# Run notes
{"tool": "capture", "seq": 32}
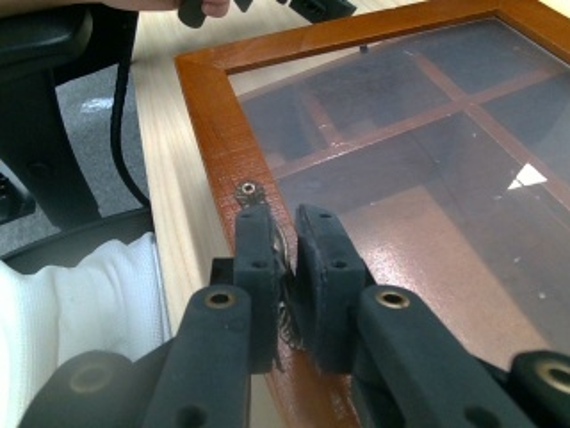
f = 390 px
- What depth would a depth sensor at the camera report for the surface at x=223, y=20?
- About 15.1 in
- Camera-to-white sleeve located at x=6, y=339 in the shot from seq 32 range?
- About 9.7 in
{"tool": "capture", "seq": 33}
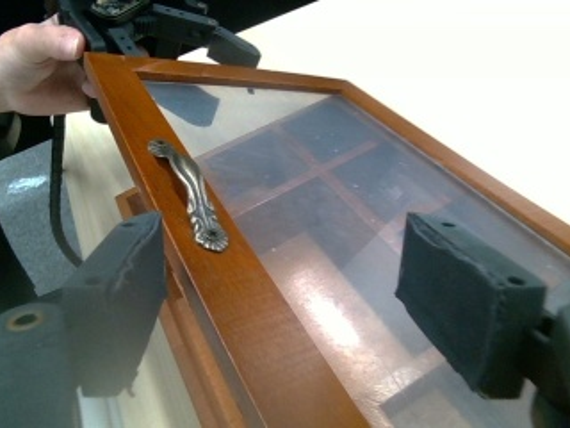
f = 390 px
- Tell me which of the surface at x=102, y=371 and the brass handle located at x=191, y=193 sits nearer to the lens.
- The surface at x=102, y=371
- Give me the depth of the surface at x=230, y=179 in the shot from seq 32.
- About 6.5 in
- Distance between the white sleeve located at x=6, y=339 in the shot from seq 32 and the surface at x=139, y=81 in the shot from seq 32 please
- About 9.4 in
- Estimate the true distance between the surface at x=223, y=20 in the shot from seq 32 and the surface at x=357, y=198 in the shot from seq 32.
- About 11.6 in
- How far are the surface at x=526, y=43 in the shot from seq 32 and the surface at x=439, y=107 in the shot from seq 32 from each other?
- About 3.0 in
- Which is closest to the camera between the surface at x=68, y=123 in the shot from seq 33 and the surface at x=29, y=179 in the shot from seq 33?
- The surface at x=68, y=123 in the shot from seq 33
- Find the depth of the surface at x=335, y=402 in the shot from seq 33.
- About 3.5 in
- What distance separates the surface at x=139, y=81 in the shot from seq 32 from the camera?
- About 13.6 in
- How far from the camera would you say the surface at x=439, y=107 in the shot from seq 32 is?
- About 8.2 in
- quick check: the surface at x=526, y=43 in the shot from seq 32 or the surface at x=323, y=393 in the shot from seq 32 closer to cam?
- The surface at x=323, y=393 in the shot from seq 32
